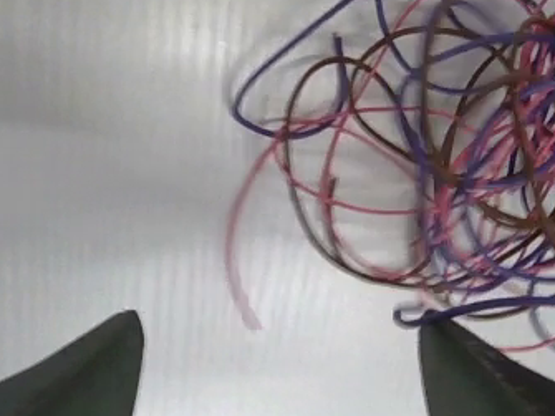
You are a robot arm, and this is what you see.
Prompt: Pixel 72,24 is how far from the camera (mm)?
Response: Roughly 176 mm

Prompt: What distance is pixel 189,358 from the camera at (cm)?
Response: Roughly 20.9 cm

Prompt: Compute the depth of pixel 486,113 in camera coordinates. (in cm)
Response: Roughly 21.6 cm

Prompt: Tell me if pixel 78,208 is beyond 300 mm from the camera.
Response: Nope

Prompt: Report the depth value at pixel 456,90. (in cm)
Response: Roughly 21.1 cm

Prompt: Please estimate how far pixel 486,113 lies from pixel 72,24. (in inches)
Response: Roughly 5.2 in

